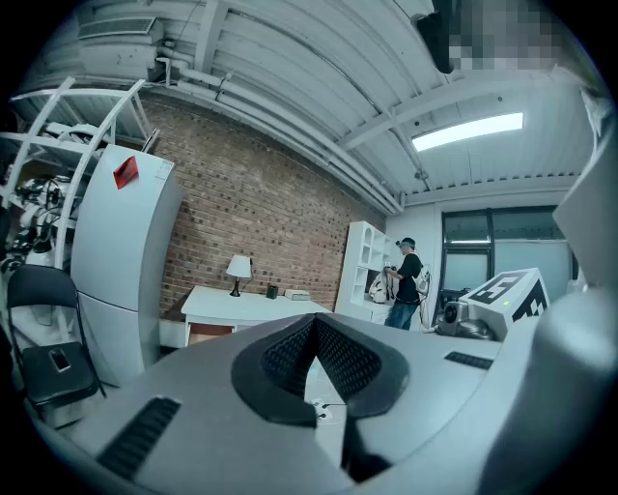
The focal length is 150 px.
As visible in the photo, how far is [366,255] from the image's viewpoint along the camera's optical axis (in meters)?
2.134

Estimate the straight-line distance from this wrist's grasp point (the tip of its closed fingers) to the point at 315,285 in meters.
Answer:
1.889

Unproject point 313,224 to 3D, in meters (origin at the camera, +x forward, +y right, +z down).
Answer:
(1.907, 0.027, -0.270)

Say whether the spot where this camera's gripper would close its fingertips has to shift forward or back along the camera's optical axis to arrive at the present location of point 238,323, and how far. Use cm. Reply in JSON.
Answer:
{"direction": "forward", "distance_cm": 73.2}

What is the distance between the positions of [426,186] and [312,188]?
231.6 cm

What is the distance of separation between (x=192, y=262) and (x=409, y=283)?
2.577m

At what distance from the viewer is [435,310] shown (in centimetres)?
210.9

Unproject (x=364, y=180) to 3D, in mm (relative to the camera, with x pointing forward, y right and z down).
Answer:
(2115, 834, -1020)

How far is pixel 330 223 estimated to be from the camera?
2094mm

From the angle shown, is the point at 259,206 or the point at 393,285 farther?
the point at 393,285

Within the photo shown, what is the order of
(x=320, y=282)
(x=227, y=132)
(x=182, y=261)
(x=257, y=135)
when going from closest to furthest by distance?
(x=182, y=261) < (x=227, y=132) < (x=257, y=135) < (x=320, y=282)

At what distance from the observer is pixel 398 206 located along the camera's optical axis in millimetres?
2591

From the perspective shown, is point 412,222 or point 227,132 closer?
point 227,132

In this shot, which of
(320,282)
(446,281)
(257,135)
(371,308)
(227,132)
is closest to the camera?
(227,132)

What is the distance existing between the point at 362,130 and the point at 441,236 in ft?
7.762

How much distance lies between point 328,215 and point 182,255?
1806 millimetres

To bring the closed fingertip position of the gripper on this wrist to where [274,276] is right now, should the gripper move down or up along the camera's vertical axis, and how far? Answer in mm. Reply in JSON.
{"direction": "down", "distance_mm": 290}

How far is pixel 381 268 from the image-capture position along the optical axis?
2.440 meters

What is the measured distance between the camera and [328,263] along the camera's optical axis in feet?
6.824

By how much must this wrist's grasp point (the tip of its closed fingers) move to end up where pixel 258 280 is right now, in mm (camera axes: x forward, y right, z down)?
(1365, -568, 323)

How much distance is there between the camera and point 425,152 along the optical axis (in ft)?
5.300

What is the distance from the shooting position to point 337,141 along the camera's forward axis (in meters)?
1.802

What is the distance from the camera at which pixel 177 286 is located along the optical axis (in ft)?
3.310

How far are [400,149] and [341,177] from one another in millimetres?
993

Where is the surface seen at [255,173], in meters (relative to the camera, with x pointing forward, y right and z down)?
(1.434, -0.603, -0.776)

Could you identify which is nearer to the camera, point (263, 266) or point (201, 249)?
point (201, 249)

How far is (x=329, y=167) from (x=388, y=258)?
6.499ft
